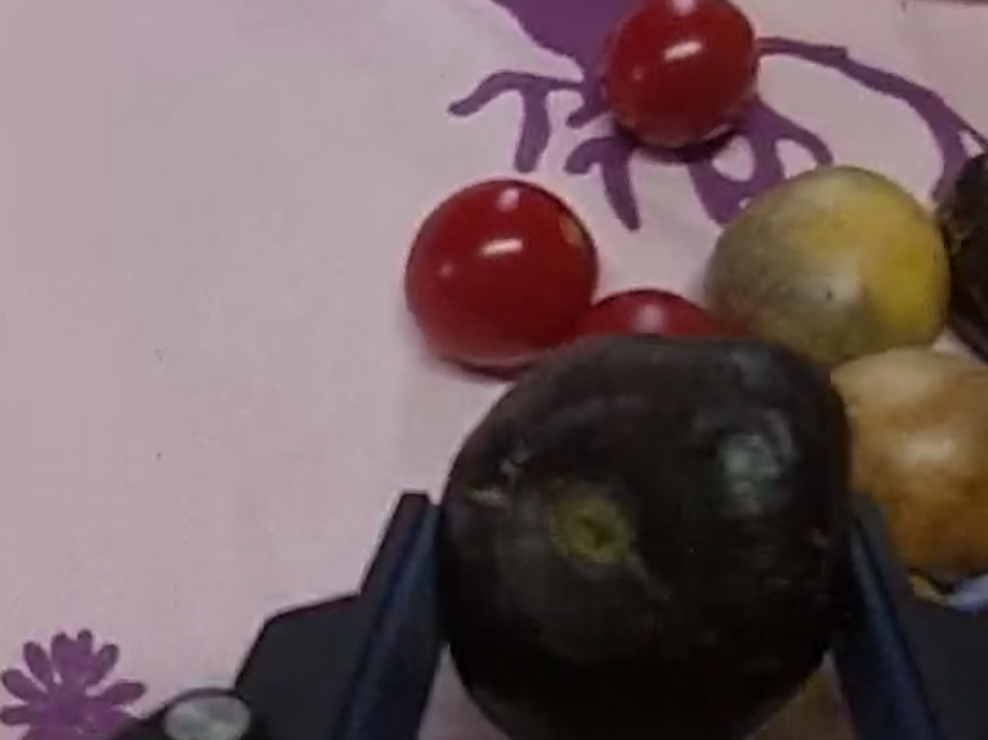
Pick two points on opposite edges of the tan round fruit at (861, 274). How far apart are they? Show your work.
Physical span ≈ 3.8 cm
Opposite edges: (732, 221), (946, 310)
Span in pixels = sqrt((946 - 732)^2 + (310 - 221)^2) = 232 px
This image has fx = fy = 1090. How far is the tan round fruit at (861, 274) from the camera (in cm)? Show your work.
Distance = focal length * physical span / span in pixels = 1090 * 3.8 / 232 = 17.9 cm
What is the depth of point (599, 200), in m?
0.204
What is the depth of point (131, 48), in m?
0.226
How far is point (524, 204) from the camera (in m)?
0.173
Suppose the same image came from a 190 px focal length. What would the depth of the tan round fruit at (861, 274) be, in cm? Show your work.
Distance = focal length * physical span / span in pixels = 190 * 3.8 / 232 = 3.1 cm
